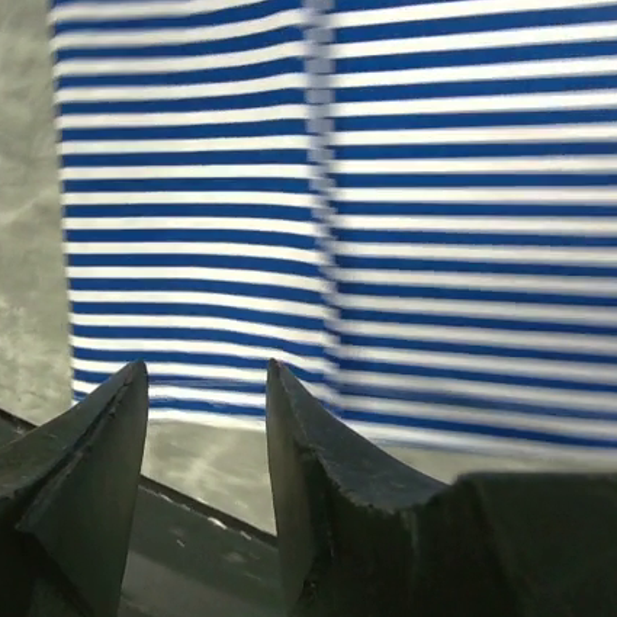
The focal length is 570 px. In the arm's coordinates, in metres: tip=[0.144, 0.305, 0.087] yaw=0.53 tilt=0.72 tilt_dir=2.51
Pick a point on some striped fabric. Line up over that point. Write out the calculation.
Striped fabric: at (195, 230)
Going straight down, the gripper lands at: (281, 312)
Offset right in the picture ≈ -0.035 m
Offset up in the picture ≈ 0.031 m
Picture right, in the arm's axes = (cos(yaw), sin(yaw)) = (cos(0.53), sin(0.53)) = (0.863, 0.506)
Picture up, in the arm's axes = (-sin(yaw), cos(yaw)) = (-0.506, 0.863)
Move = offset right × picture right + offset up × picture up = -0.035 × (0.863, 0.506) + 0.031 × (-0.506, 0.863) = (-0.046, 0.009) m
New position = tip + move = (0.144, 0.305) + (-0.046, 0.009) = (0.098, 0.314) m
Length of the move = √((-0.046)² + 0.009²) = 0.047 m
Lined up already (within 0.02 m)? 0.047 ≥ 0.02, so no
